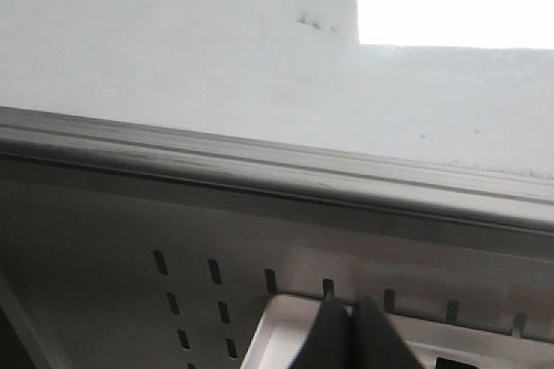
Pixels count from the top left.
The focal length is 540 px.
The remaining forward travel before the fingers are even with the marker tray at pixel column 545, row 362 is 18.3cm.
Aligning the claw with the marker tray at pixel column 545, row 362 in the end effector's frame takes 12.5cm to the right and 15.1cm down.
